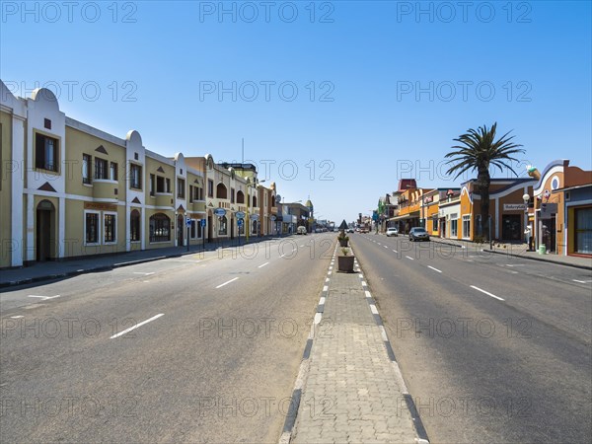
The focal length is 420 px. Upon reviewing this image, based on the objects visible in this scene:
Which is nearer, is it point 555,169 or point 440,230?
point 555,169

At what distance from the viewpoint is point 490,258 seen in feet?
92.1

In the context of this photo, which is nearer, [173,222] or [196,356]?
[196,356]

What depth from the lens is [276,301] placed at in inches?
446

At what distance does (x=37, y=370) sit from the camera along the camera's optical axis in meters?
5.87

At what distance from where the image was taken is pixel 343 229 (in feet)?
78.9

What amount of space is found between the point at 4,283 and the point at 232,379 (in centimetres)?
1286

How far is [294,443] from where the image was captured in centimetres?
374

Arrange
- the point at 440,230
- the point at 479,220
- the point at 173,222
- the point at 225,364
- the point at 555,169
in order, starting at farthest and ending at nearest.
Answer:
1. the point at 440,230
2. the point at 479,220
3. the point at 173,222
4. the point at 555,169
5. the point at 225,364

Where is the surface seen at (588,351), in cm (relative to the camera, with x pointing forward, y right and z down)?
(688, 478, 212)

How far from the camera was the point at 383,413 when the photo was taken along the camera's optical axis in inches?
167

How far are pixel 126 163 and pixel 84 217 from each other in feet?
20.3

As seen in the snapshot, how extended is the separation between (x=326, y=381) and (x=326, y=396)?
1.46ft

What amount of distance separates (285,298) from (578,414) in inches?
314

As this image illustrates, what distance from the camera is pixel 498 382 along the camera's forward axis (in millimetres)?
5457

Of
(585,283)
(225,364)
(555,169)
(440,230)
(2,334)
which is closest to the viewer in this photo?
(225,364)

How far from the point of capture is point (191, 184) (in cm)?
4303

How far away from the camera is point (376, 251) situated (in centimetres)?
3525

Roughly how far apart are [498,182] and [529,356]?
51.6m

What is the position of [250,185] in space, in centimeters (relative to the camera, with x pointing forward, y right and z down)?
(6812, -742, -583)

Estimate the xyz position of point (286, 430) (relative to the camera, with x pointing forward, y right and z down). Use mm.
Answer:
(3975, -88, 1969)

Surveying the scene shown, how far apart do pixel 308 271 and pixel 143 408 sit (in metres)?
14.8

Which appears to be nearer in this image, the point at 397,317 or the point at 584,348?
the point at 584,348
